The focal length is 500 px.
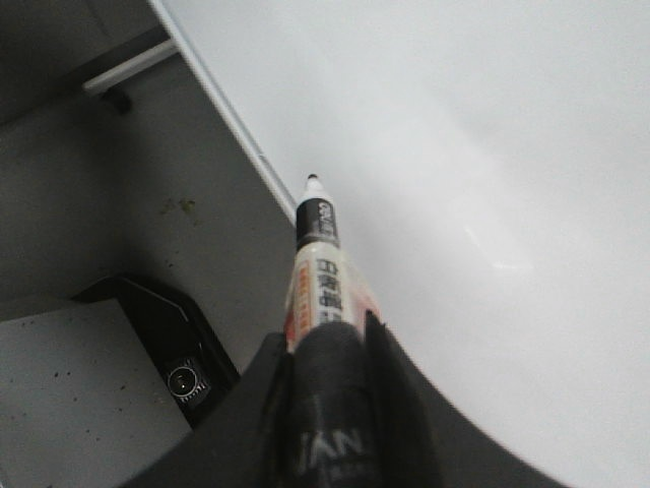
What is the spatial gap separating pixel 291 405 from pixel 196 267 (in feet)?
3.513

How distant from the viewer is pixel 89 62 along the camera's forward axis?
113.3 centimetres

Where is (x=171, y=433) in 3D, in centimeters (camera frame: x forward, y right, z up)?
(78.6, -23.5, -31.3)

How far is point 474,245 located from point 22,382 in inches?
21.22

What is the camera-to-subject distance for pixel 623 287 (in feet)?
0.873

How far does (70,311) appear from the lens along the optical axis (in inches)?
29.28

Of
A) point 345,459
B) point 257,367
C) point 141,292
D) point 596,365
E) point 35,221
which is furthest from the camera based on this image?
point 35,221

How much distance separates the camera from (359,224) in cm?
39.3

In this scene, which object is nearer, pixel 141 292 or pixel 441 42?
pixel 441 42

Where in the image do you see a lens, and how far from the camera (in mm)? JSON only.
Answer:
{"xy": [188, 381], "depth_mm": 883}

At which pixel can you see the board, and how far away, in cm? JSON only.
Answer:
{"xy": [488, 153], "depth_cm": 29.8}

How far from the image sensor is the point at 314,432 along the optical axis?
7.6cm

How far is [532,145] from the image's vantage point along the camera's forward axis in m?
0.278

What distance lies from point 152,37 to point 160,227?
0.434m

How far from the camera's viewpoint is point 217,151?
1.179 meters

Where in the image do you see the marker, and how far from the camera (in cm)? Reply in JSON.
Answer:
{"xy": [319, 264], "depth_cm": 14.6}

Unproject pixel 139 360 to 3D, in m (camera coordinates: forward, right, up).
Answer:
(0.833, -0.302, -0.212)

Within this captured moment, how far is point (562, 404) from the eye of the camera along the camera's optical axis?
1.036 ft

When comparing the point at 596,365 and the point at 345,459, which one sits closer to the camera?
the point at 345,459

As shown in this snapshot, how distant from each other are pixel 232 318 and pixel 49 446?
54.1cm
